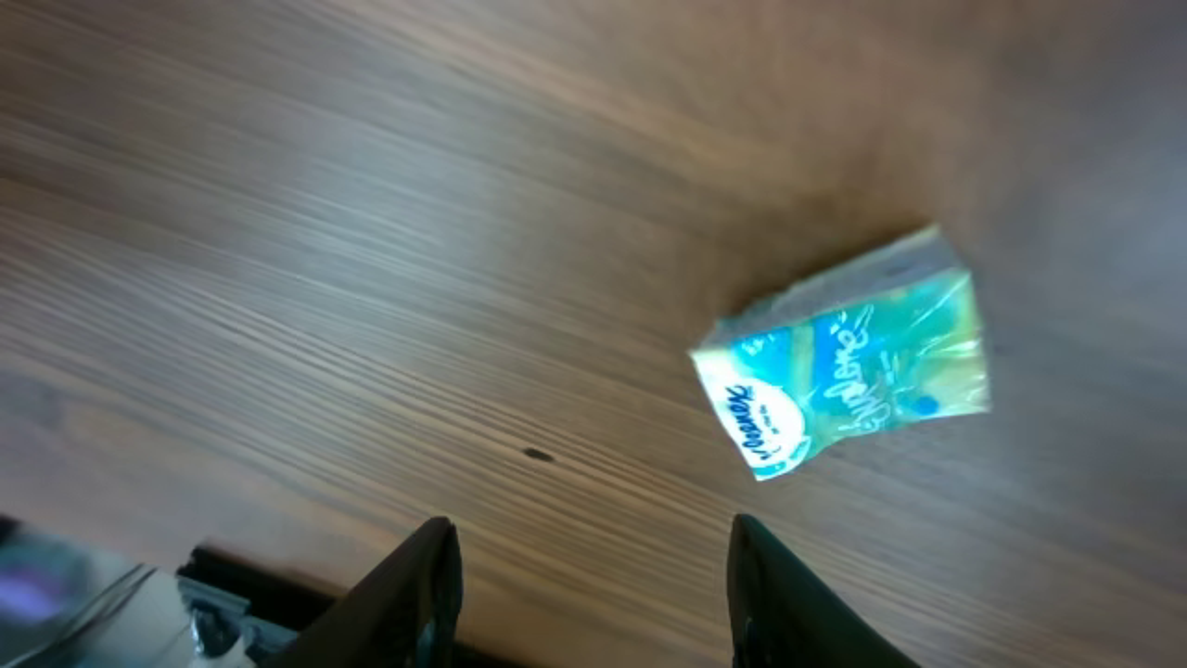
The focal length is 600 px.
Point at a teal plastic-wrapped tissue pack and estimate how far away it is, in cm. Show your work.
Pixel: (846, 360)
Opposite edges: (719, 414), (975, 312)
Size in the image = √((975 − 719)² + (414 − 312)²) = 276 px
True size ≈ 7.1 cm
Depth = focal length × true size ÷ size in the image = 600 × 7.1 ÷ 276 = 15.4 cm
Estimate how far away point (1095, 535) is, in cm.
22.0
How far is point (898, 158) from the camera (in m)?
0.15
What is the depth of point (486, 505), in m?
0.29
